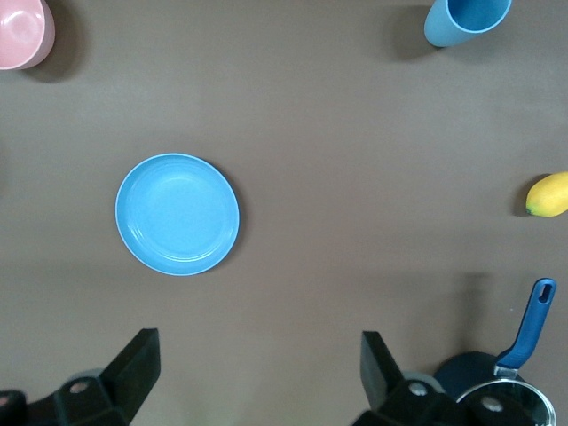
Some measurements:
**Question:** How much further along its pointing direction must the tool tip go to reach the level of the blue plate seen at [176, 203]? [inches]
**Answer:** Looks like 15.8 inches.

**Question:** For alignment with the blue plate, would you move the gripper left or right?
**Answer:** Left, no doubt.

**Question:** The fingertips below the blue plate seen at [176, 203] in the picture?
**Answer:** Yes.

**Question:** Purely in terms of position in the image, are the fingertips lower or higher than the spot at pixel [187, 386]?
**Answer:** The fingertips are higher in the image.

